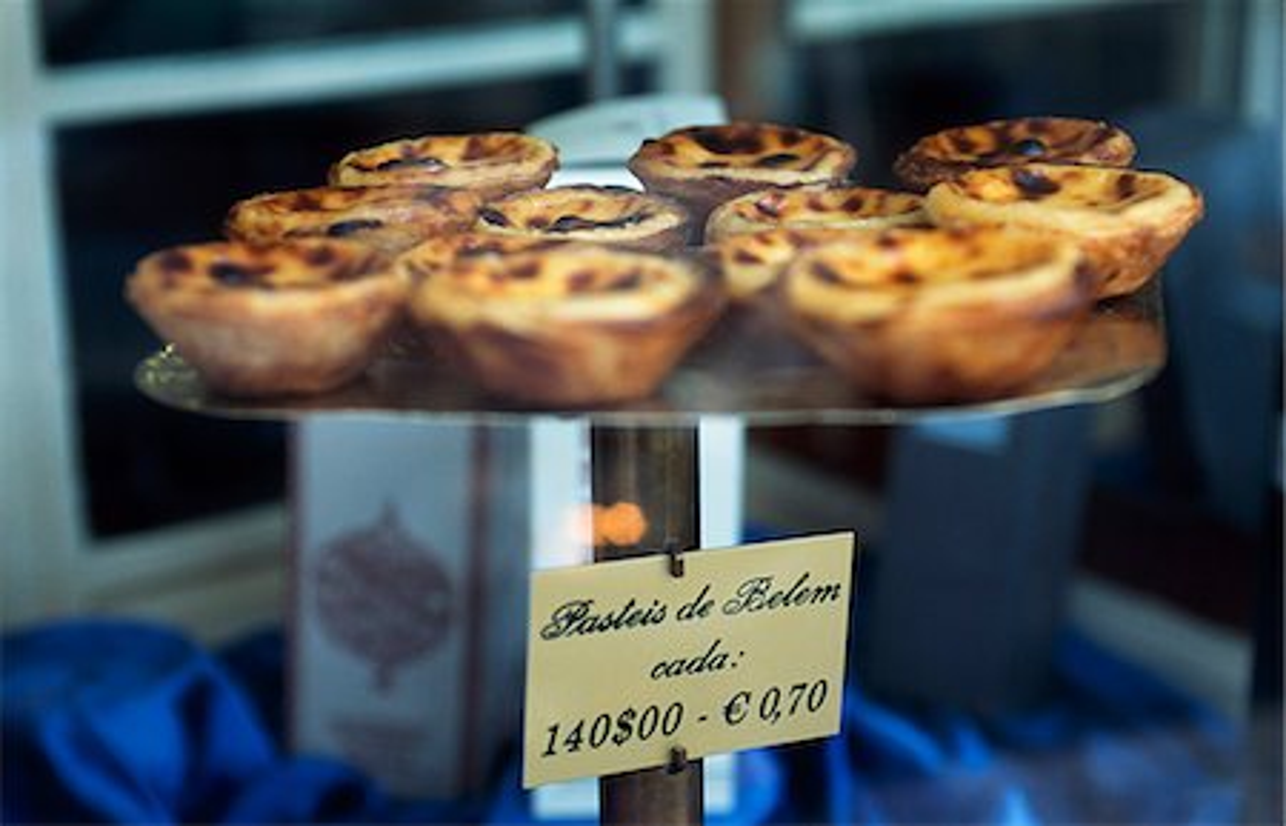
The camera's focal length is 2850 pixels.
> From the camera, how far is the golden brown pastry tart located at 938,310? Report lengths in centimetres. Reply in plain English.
The golden brown pastry tart located at 938,310 lies at roughly 69.6 centimetres from the camera.
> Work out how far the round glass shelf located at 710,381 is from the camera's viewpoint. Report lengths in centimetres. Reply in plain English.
From the lens, the round glass shelf located at 710,381 is about 71.7 centimetres away.
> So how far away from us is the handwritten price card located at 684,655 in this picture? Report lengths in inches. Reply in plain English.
The estimated depth of the handwritten price card located at 684,655 from the camera is 30.4 inches.
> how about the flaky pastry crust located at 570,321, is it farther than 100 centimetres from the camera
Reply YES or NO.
NO
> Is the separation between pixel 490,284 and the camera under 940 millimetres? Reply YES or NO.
YES
